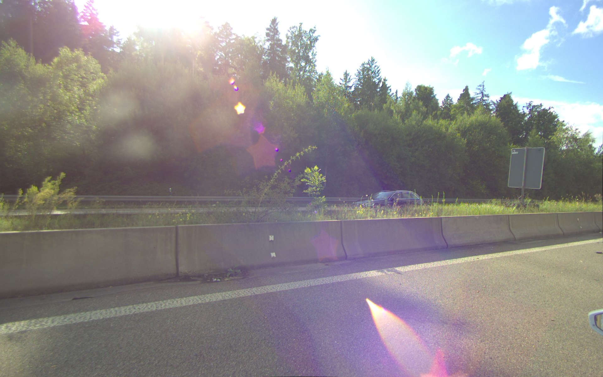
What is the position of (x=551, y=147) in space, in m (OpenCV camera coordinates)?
(49.21, -8.28, 61.55)

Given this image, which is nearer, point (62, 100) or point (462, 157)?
point (62, 100)

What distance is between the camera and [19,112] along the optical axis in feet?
67.2

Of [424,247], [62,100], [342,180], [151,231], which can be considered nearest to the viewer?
[151,231]

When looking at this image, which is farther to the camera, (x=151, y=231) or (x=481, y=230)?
(x=481, y=230)

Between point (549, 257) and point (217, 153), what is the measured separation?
23.3 metres

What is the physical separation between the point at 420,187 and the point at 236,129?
2514 centimetres

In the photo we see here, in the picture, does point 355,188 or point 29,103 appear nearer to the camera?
point 29,103

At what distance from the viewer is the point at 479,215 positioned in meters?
9.77

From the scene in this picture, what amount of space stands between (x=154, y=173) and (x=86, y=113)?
6.25 metres

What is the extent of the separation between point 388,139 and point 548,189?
43.3 meters

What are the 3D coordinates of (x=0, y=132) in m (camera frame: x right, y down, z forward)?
(-19.27, -3.57, 19.64)

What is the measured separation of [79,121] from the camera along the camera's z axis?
26229 millimetres

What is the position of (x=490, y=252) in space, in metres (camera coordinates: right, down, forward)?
(4.68, 1.48, 7.75)

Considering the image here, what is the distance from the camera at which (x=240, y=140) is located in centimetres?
2669

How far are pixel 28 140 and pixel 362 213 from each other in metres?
26.4

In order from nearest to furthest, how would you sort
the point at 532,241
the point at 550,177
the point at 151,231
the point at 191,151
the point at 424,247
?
the point at 151,231, the point at 424,247, the point at 532,241, the point at 191,151, the point at 550,177

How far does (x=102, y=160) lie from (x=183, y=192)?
652 cm

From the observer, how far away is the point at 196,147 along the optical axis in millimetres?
25881

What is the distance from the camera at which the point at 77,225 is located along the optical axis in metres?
5.20

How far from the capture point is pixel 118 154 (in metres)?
25.0

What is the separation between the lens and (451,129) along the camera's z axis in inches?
1626

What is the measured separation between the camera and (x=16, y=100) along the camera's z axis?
67.0 feet
